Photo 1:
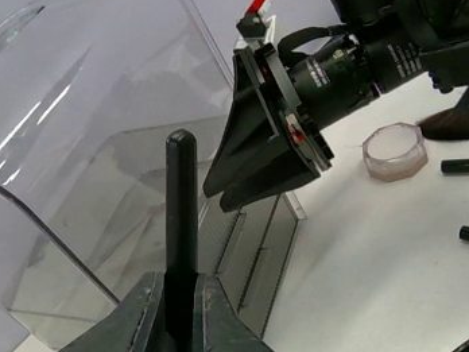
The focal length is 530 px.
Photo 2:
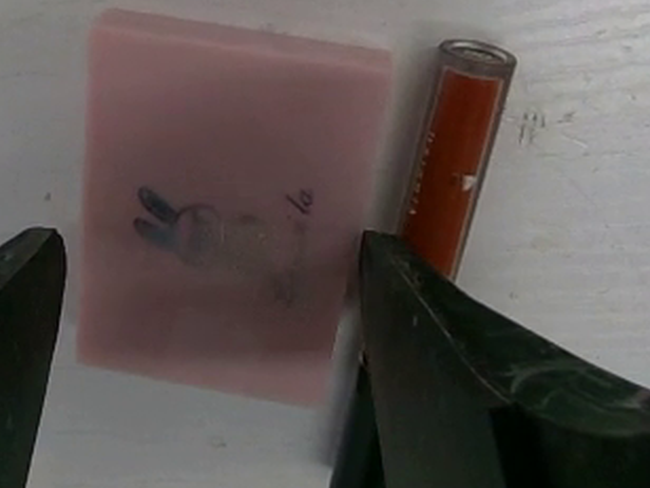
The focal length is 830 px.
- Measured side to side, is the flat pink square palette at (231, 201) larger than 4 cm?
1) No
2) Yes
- 2)
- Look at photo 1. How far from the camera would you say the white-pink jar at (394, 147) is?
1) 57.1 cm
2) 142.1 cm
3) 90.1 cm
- 1)
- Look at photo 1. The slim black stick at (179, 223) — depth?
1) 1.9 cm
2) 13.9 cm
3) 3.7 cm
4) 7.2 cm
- 2)
